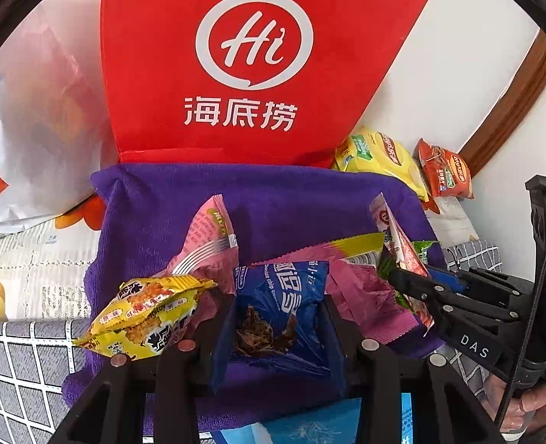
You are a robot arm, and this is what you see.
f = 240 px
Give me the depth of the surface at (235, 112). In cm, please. 18.0 cm
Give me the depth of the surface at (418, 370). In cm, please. 5.7 cm
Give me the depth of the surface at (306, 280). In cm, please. 10.9 cm
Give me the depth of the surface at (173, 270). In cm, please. 12.6 cm
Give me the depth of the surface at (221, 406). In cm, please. 10.7 cm
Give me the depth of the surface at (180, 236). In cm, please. 19.3 cm
